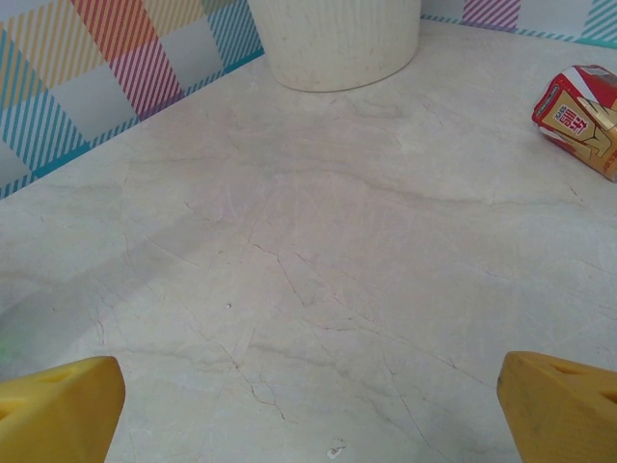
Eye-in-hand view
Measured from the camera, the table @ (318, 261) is 321 millimeters away.
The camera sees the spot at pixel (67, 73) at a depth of 525 millimeters.
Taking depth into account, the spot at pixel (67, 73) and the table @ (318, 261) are 469 millimeters apart.
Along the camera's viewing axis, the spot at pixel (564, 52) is 463 millimeters out.
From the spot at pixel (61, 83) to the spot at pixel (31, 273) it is 294 millimeters.
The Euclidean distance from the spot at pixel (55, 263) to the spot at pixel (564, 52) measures 635 millimeters.
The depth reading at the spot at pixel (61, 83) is 525 millimeters.
